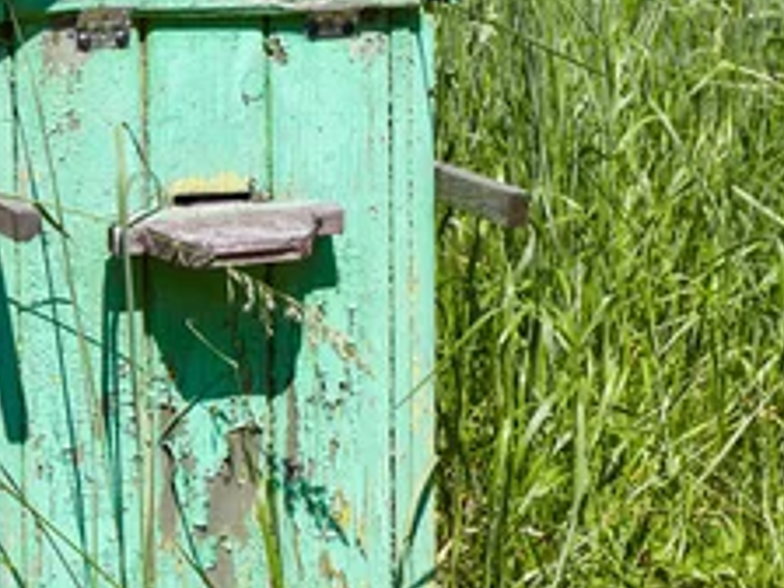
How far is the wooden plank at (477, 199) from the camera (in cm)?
338.1
